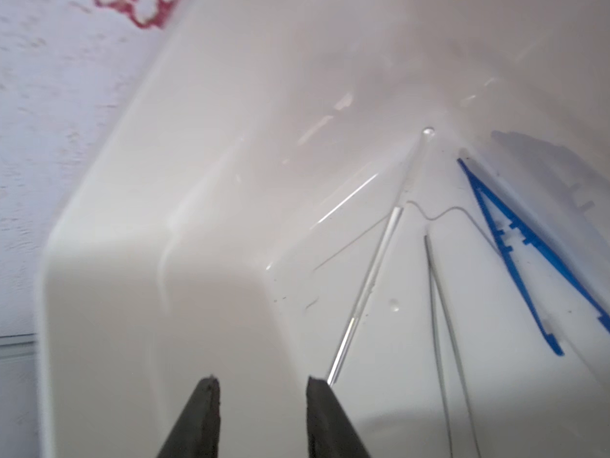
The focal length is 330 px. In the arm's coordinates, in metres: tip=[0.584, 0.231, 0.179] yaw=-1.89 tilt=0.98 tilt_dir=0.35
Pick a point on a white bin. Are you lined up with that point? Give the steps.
White bin: pixel (153, 231)
Going straight down, the gripper lands at: (426, 343)
Offset right in the image ~ -0.118 m
Offset up in the image ~ 0.065 m
Image right, in the arm's axes = (cos(yaw), sin(yaw)) = (cos(-1.89), sin(-1.89)) = (-0.314, -0.949)
Image up, in the arm's axes = (-sin(yaw), cos(yaw)) = (0.949, -0.314)
Move = offset right * image right + offset up * image up = -0.118 * (-0.314, -0.949) + 0.065 * (0.949, -0.314) = (0.099, 0.092) m
Target = tip + move = (0.584, 0.231) + (0.099, 0.092) = (0.683, 0.323) m
Distance to move = sqrt(0.099**2 + 0.092**2) = 0.135 m
Lined up (within 0.02 m)? 0.135 >= 0.02, so no
